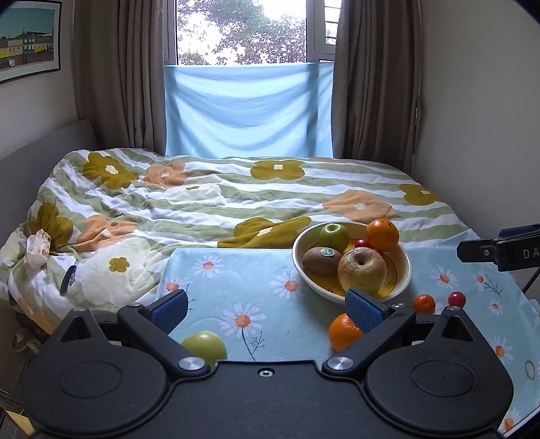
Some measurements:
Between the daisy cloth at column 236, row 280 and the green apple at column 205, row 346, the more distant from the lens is the daisy cloth.
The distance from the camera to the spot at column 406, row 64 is 1081 mm.
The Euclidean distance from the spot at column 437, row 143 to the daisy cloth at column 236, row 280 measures 1365 mm.
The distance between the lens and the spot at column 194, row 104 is 1453 mm.
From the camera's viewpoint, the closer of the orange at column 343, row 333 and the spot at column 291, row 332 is the orange at column 343, row 333.
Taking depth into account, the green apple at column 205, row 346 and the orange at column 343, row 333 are 156 mm apart.
